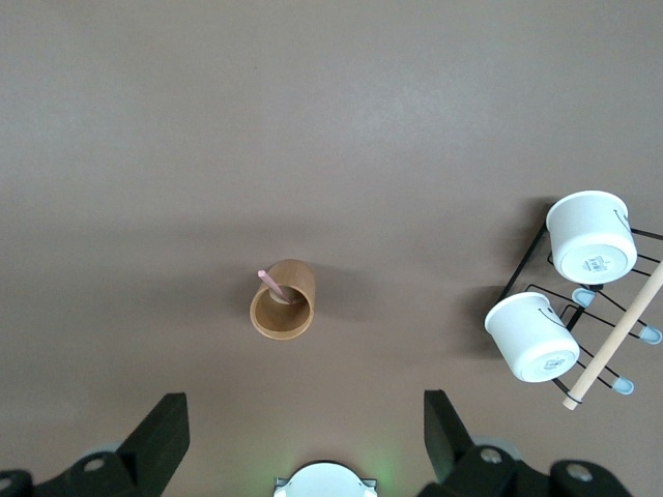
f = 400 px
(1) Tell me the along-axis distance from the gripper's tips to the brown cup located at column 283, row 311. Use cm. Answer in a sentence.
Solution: Measured along the approach axis, the fingertips are short of the brown cup located at column 283, row 311 by 43.7 cm.
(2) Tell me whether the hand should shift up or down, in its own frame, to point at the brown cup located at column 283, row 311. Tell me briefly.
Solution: It's down.
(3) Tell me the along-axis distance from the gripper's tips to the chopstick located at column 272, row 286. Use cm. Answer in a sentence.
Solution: Measured along the approach axis, the fingertips are short of the chopstick located at column 272, row 286 by 34.7 cm.
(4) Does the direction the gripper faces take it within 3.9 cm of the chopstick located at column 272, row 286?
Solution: No.
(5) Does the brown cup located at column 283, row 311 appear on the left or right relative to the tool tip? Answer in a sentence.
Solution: The lateral correction needed for the brown cup located at column 283, row 311 is to the left.
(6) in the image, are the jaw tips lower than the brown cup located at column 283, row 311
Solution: Yes.
